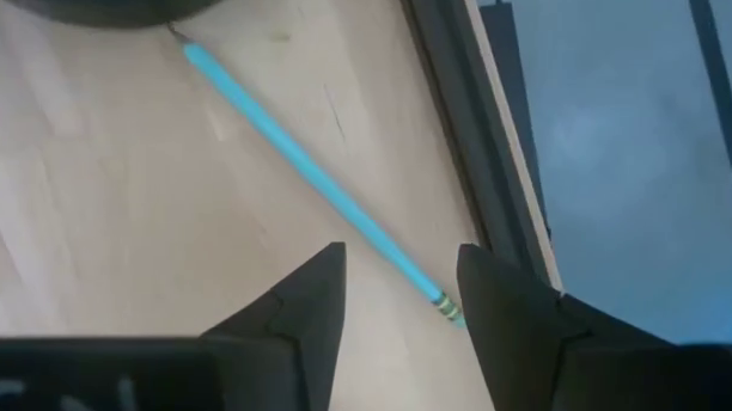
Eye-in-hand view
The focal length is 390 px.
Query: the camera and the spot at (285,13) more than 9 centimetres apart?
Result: yes
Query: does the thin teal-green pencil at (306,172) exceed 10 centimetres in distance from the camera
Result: yes
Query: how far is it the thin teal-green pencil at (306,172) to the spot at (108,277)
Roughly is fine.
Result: 9 centimetres
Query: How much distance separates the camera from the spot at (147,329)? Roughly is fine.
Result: 16 centimetres
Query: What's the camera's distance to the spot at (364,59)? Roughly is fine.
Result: 17 centimetres
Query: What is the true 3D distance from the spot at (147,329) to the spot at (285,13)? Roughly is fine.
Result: 14 centimetres
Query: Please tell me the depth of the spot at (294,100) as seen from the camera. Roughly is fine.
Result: 17 centimetres
